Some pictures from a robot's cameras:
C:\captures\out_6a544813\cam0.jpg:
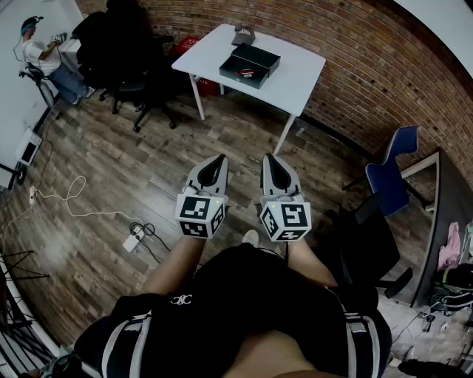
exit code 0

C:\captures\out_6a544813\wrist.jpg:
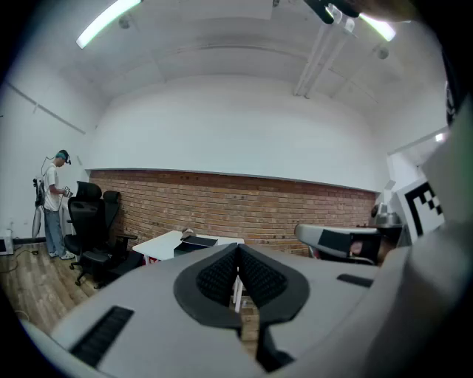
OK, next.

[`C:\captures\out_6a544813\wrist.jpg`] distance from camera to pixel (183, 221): 4 feet.
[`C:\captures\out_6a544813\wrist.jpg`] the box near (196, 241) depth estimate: 3 feet.
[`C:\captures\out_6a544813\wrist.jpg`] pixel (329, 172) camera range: 4 feet.
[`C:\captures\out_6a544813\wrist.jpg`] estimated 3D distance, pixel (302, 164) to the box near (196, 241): 4 feet.
